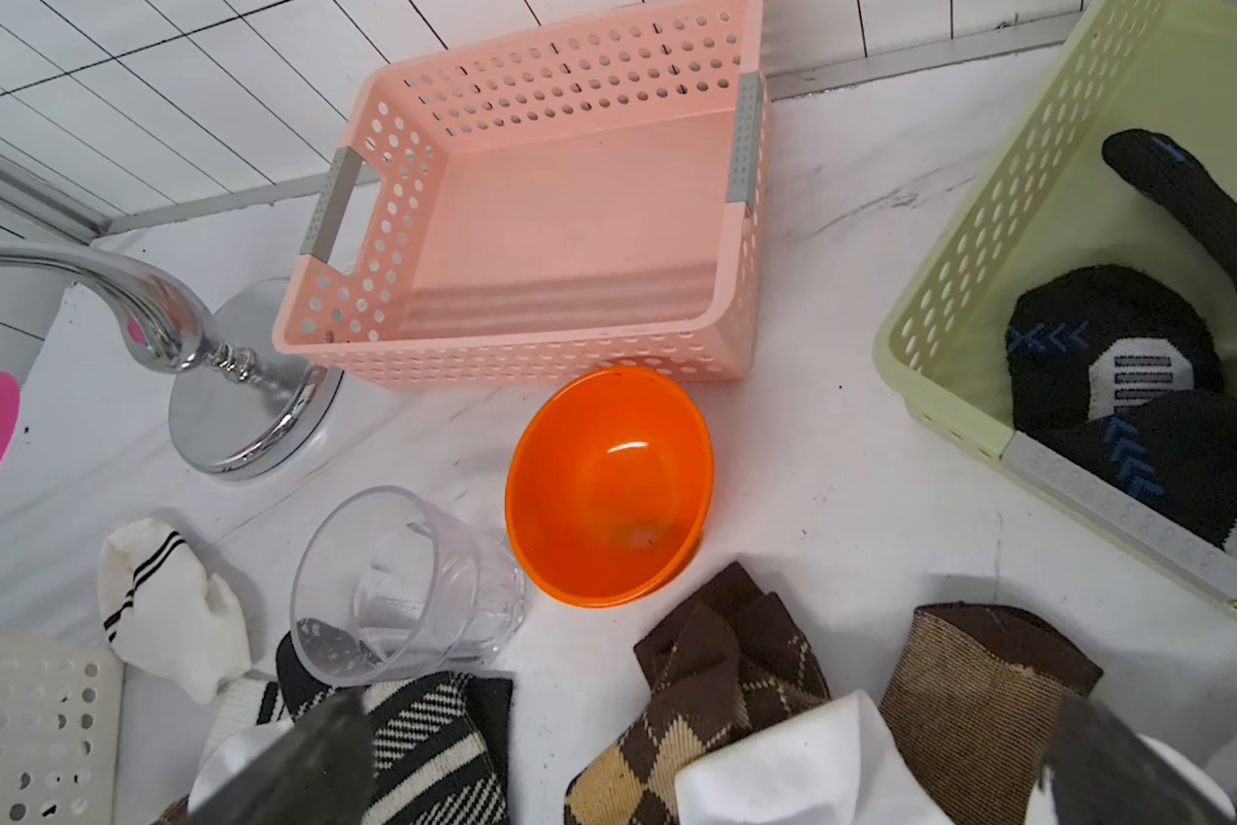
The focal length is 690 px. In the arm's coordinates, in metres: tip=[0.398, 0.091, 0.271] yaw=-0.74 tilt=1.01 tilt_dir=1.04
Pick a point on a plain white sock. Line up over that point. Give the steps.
Plain white sock: pixel (807, 812)
Where the gripper would land: (877, 754)
Error right in the picture ~ -0.028 m
Error up in the picture ~ -0.018 m
Picture right, in the arm's axes = (cos(yaw), sin(yaw)) = (cos(-0.74), sin(-0.74)) = (0.738, -0.674)
Picture up, in the arm's axes = (-sin(yaw), cos(yaw)) = (0.674, 0.738)
Move = error right * picture right + error up * picture up = -0.028 * (0.738, -0.674) + (-0.018) * (0.674, 0.738) = (-0.033, 0.006) m
Goal = tip + move = (0.398, 0.091) + (-0.033, 0.006) = (0.365, 0.097) m
Distance to move = sqrt((-0.033)**2 + 0.006**2) = 0.034 m
Lined up before moving (within 0.02 m)? 0.034 >= 0.02, so no
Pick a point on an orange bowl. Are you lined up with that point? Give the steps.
Orange bowl: pixel (614, 455)
Where the gripper would land: (877, 754)
Error right in the picture ~ -0.129 m
Error up in the picture ~ 0.134 m
Picture right, in the arm's axes = (cos(yaw), sin(yaw)) = (cos(-0.74), sin(-0.74)) = (0.738, -0.674)
Picture up, in the arm's axes = (-sin(yaw), cos(yaw)) = (0.674, 0.738)
Move = error right * picture right + error up * picture up = -0.129 * (0.738, -0.674) + 0.134 * (0.674, 0.738) = (-0.005, 0.186) m
Goal = tip + move = (0.398, 0.091) + (-0.005, 0.186) = (0.393, 0.277) m
Distance to move = sqrt((-0.005)**2 + 0.186**2) = 0.186 m
Lined up (within 0.02 m)? 0.186 >= 0.02, so no
